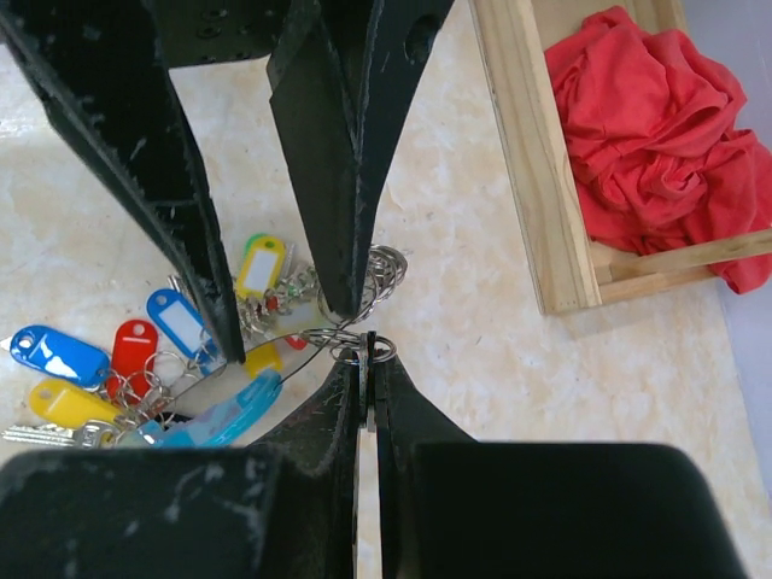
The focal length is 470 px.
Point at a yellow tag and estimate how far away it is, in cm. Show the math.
Location: (60, 403)
Edge pixels: (64, 426), (82, 389)
Apparent size = sqrt((82 - 64)**2 + (426 - 389)**2) = 41 px
True size ~ 2.1 cm
Distance from the camera = focal length * true size / apparent size = 470 * 2.1 / 41 = 24.1 cm
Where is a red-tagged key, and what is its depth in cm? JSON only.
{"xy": [135, 344], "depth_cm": 26.9}
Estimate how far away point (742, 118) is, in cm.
47.8
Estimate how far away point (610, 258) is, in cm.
45.0
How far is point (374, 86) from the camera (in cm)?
9.1
